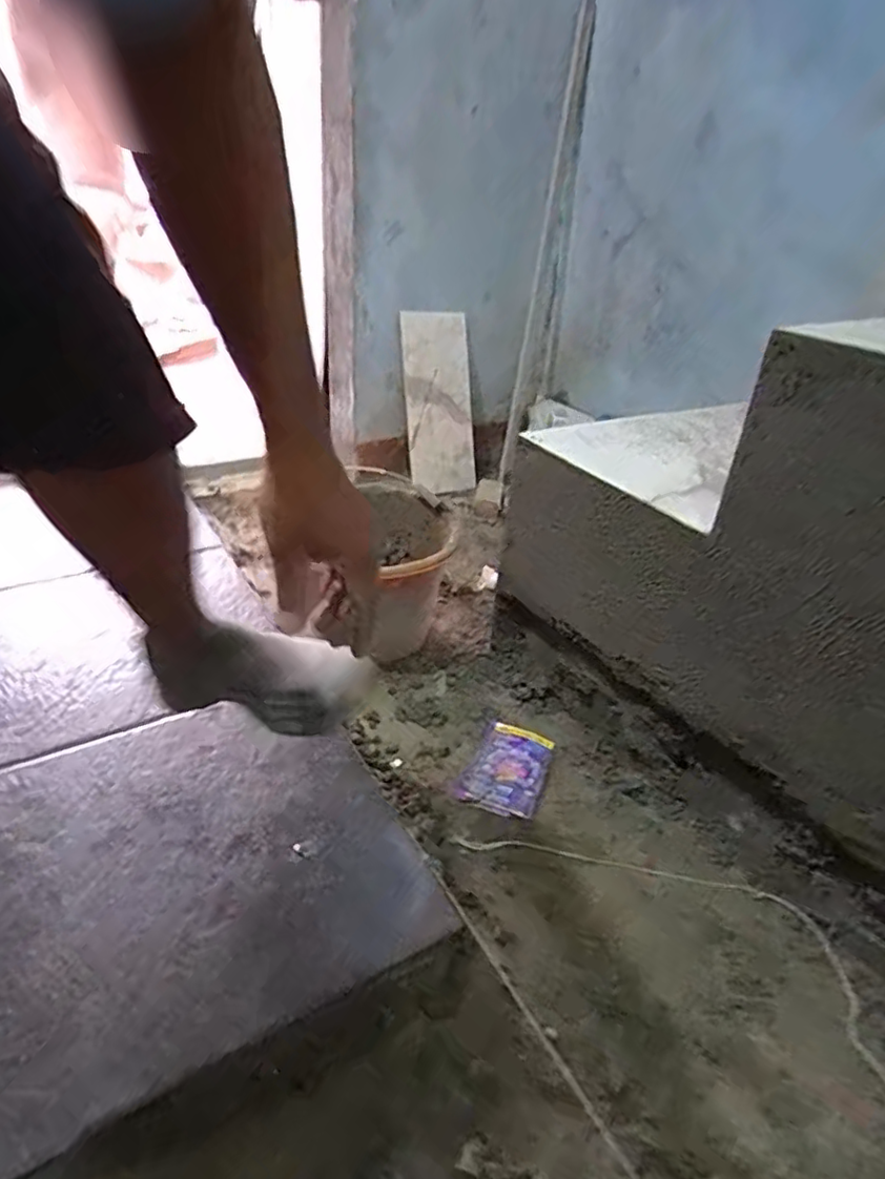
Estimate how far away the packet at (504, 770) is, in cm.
83.2
